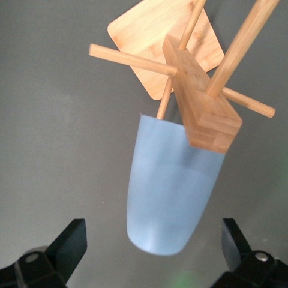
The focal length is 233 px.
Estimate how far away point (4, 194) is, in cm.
59.4
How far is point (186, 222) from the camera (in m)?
0.19
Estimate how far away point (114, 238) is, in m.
0.71
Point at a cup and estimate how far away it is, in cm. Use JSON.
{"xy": [172, 180], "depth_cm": 18.0}
